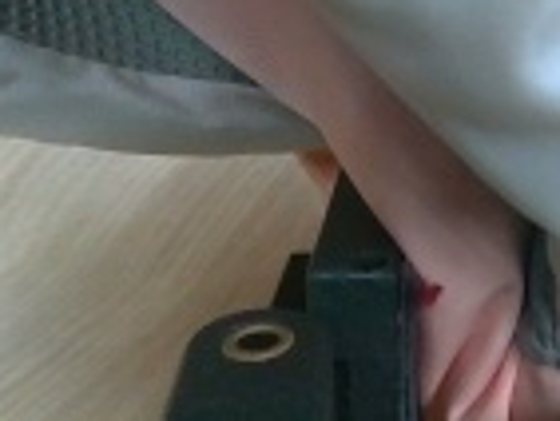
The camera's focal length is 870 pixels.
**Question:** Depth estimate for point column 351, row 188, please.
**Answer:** 9.3 centimetres.

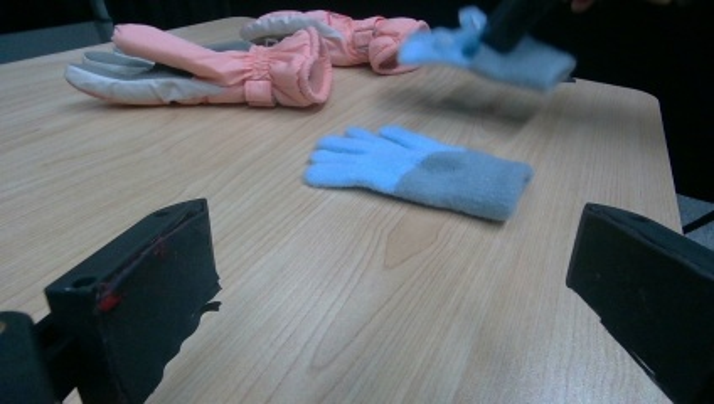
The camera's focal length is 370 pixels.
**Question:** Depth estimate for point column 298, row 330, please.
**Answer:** 14.5 centimetres.

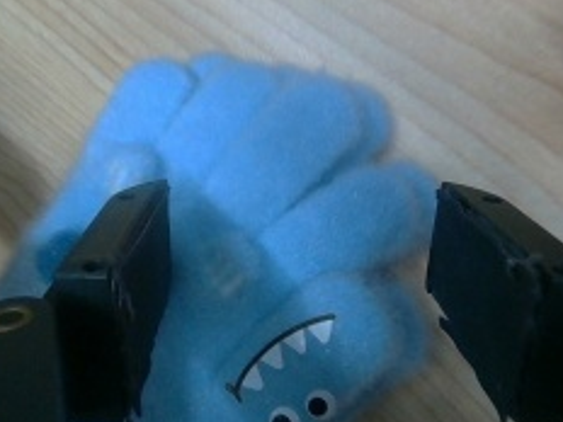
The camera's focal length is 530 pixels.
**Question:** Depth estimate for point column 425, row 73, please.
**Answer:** 13.5 centimetres.

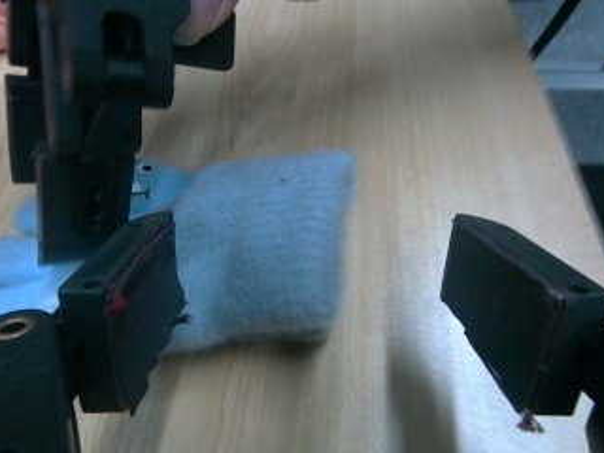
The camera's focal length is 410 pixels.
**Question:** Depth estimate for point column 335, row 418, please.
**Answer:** 11.5 centimetres.

